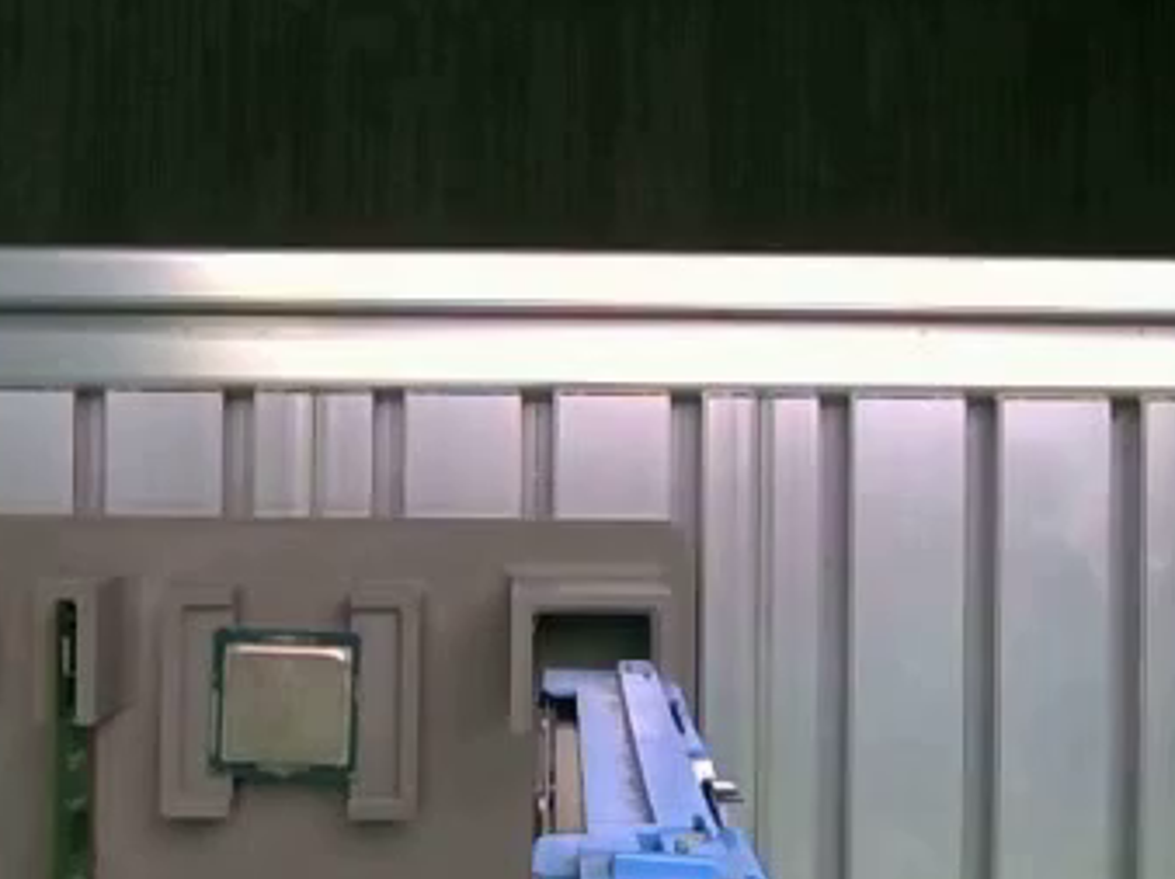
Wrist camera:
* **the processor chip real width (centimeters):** 3.6
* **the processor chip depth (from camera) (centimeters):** 34.4
